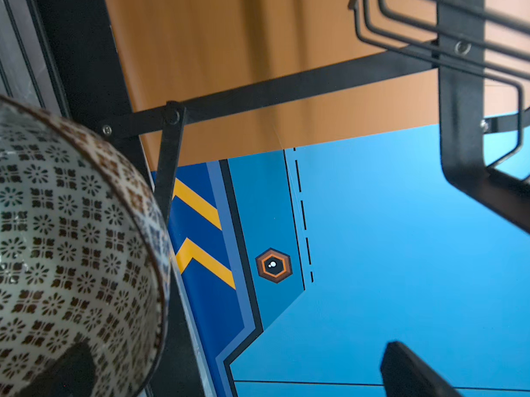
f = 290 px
How much should the claw move across and up or down to aim at the brown-patterned bowl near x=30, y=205?

Left by 100 millimetres, up by 19 millimetres.

what's the forward distance to the brown-patterned bowl from the fingertips along the approach axis

61 millimetres.

